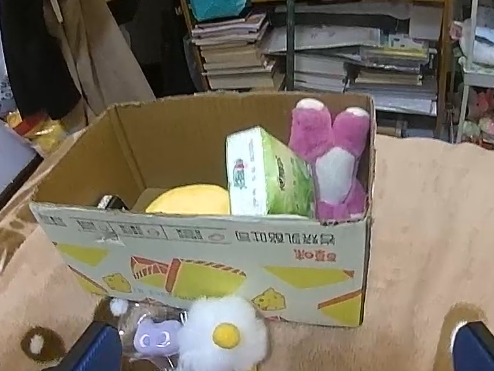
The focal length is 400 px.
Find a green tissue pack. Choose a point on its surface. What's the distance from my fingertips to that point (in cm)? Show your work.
Where the fingertips would meet: at (291, 321), depth ≈ 12.9 cm
Green tissue pack: at (266, 176), depth ≈ 22.4 cm
Ahead = object depth − fingertip depth = 22.4 − 12.9 = 9.5 cm
Right of the fingertips ≈ -1.3 cm
Down from the fingertips ≈ -5.6 cm
Distance = √(ahead² + right² + down²) = √(9.5² + (-1.3)² + (-5.6)²) = 11.1 cm
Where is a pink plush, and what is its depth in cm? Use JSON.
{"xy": [335, 159], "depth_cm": 30.0}
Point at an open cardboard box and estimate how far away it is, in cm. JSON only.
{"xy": [217, 257], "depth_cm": 24.8}
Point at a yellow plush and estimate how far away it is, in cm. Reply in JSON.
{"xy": [188, 200], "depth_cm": 33.1}
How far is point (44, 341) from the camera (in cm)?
30.1
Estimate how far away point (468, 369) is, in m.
0.10
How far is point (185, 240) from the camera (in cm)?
24.1
